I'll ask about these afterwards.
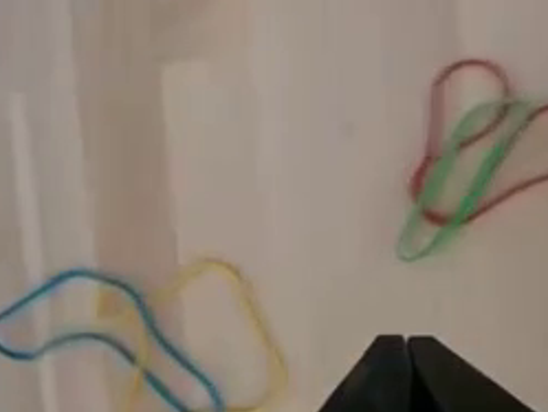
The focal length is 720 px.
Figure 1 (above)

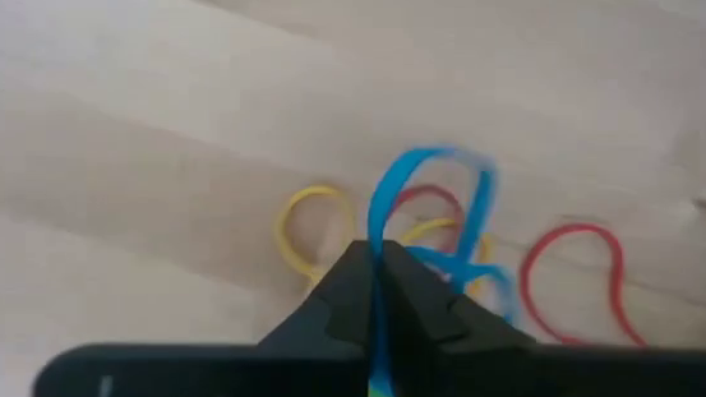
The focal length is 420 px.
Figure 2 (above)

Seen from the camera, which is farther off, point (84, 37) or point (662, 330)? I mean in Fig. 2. Point (662, 330)
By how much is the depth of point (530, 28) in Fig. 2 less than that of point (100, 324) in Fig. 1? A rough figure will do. 9 inches
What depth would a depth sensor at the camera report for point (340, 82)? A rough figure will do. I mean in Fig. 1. 12 inches
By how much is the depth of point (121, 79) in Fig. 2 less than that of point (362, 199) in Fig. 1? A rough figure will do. 7 inches
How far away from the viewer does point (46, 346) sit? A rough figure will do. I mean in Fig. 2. 6 inches
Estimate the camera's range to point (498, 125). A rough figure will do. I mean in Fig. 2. 6 inches
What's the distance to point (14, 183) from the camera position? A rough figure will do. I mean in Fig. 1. 15 inches
